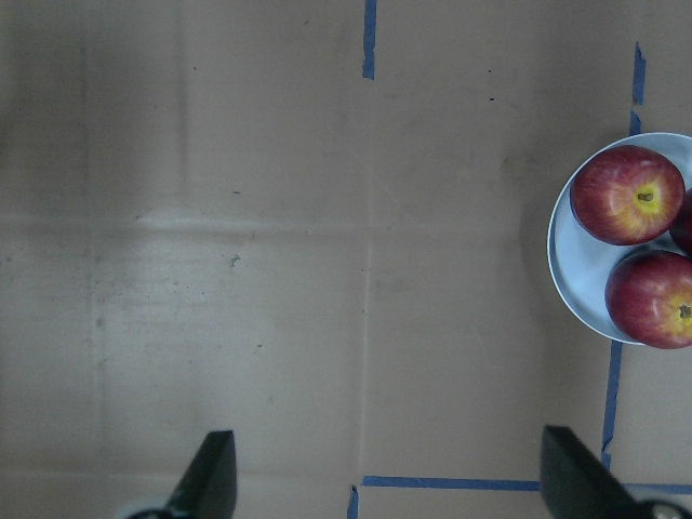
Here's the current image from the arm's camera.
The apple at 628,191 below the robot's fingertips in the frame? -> no
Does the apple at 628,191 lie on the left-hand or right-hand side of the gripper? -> right
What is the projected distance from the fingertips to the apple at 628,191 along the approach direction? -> 0.225 m
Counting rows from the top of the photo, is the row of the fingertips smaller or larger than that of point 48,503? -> smaller
